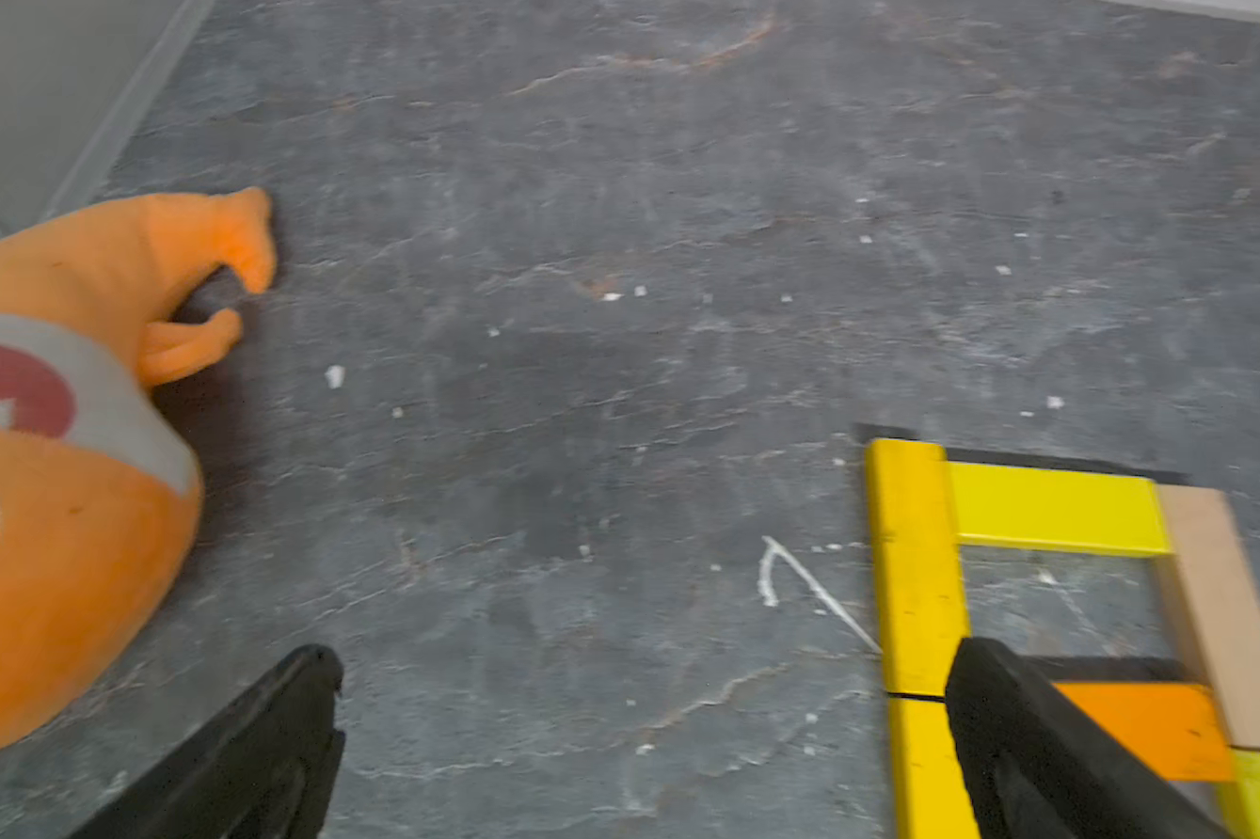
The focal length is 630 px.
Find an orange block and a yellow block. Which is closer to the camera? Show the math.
Orange block: pixel (1160, 718), depth ≈ 22.6 cm
Yellow block: pixel (1054, 510), depth ≈ 25.7 cm
Compare the depths: 22.6 < 25.7
Answer: orange block
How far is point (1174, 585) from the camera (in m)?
0.252
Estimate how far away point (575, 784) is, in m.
0.220
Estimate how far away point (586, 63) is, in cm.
37.7
